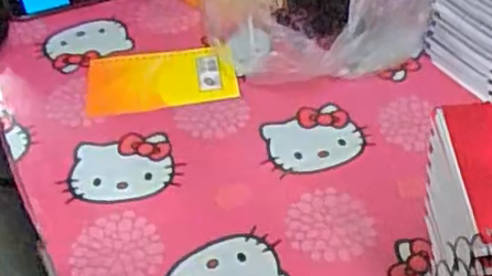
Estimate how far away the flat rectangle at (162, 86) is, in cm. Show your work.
Opposite edges: (86, 88), (235, 73)
Actual size ~ 13.8 cm
Size in the image = sqrt((235 - 86)**2 + (88 - 73)**2) = 150 px
Focal length ~ 710 px
Distance = focal length * actual size / size in the image = 710 * 13.8 / 150 = 65.3 cm
